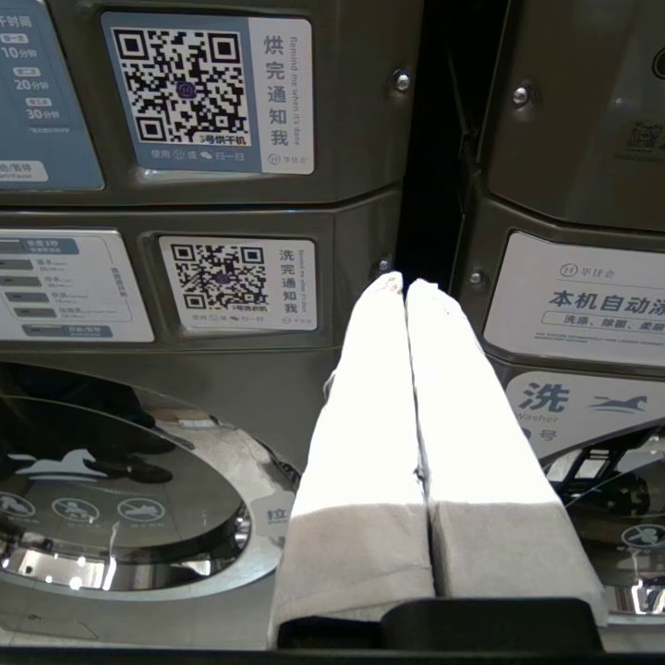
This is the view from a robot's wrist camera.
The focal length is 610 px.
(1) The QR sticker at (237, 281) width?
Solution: About 0.100 meters across.
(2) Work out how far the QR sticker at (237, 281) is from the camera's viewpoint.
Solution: About 0.413 meters.
